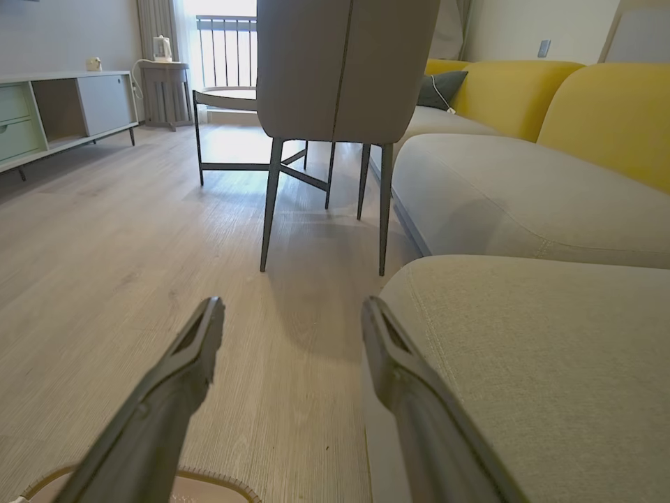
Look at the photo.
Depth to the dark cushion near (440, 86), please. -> 97.8 inches
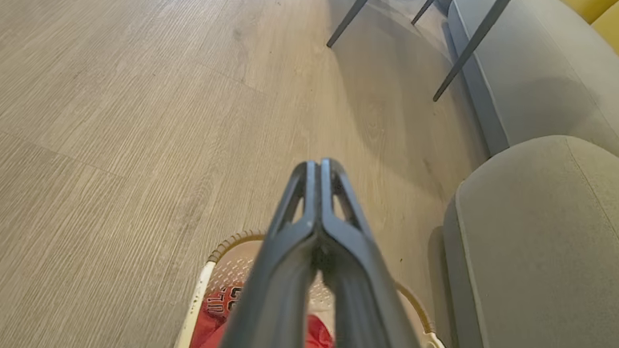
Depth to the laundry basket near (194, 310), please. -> 14.4 inches
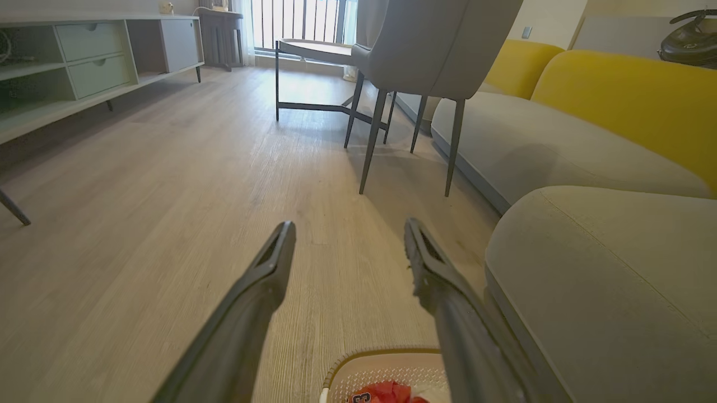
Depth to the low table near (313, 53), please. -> 54.0 inches
